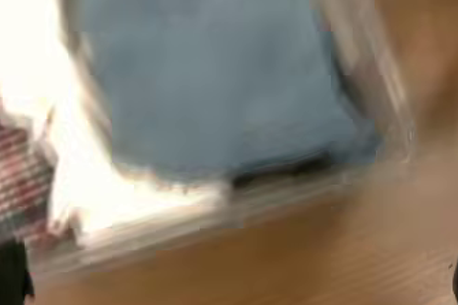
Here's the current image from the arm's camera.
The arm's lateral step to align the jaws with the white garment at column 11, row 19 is 163 millimeters to the left.
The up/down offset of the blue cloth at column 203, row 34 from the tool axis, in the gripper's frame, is 29 millimeters down.
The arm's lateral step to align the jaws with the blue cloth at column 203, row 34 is 32 millimeters to the left.
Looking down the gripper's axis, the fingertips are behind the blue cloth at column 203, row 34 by 254 millimeters.
